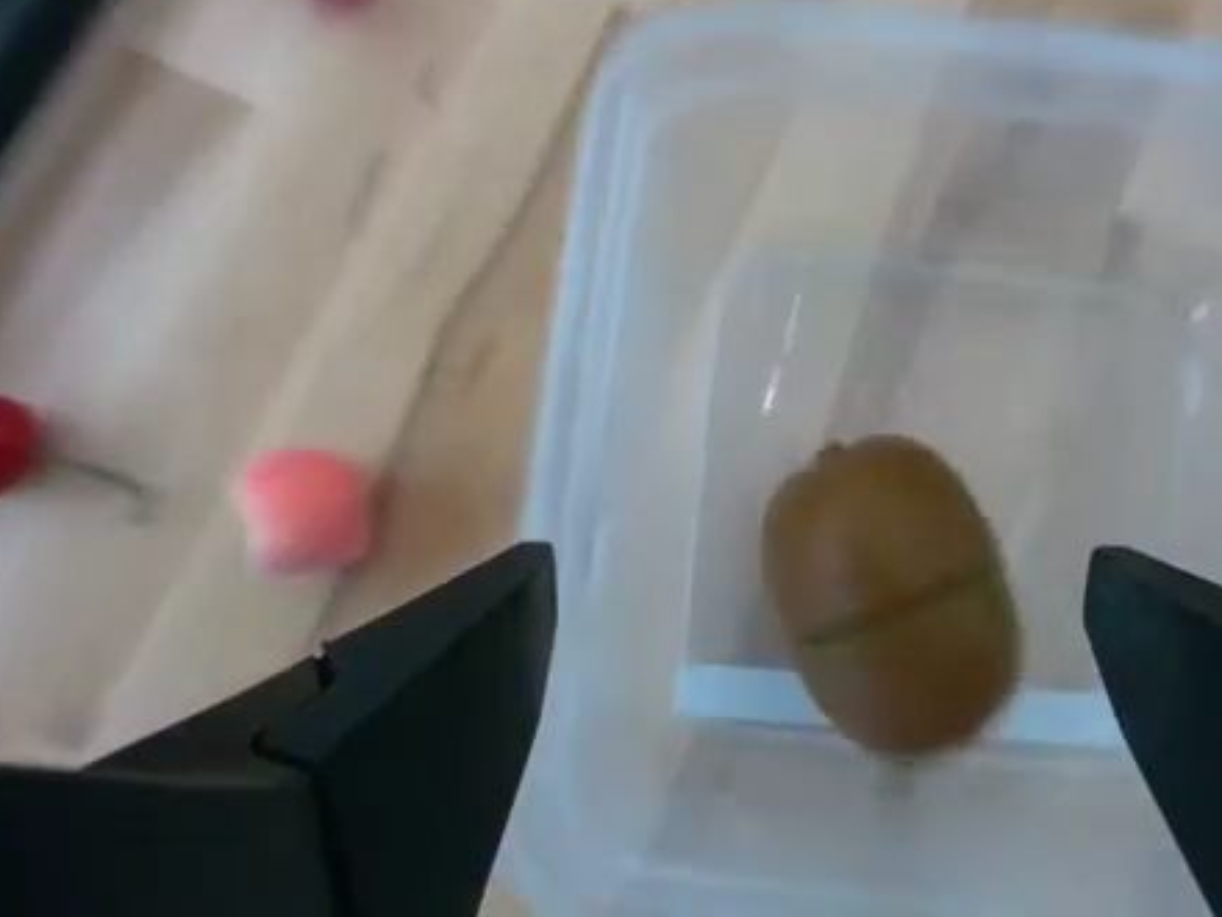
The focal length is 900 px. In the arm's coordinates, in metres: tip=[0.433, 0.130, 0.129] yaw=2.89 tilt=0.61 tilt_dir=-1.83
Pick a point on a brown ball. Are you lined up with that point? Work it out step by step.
Brown ball: pixel (890, 593)
Spot straight below the gripper: (794, 615)
Gap right in the picture ≈ 0.018 m
Gap up in the picture ≈ 0.004 m
Picture right, in the arm's axes = (cos(yaw), sin(yaw)) = (cos(2.89), sin(2.89)) = (-0.969, 0.249)
Picture up, in the arm's axes = (-sin(yaw), cos(yaw)) = (-0.249, -0.969)
Move = gap right × picture right + gap up × picture up = 0.018 × (-0.969, 0.249) + 0.004 × (-0.249, -0.969) = (-0.018, 0.001) m
New position = tip + move = (0.433, 0.130) + (-0.018, 0.001) = (0.415, 0.131) m
Distance to move = √((-0.018)² + 0.001²) = 0.018 m
Lined up (within 0.02 m)? 0.018 < 0.02, so yes
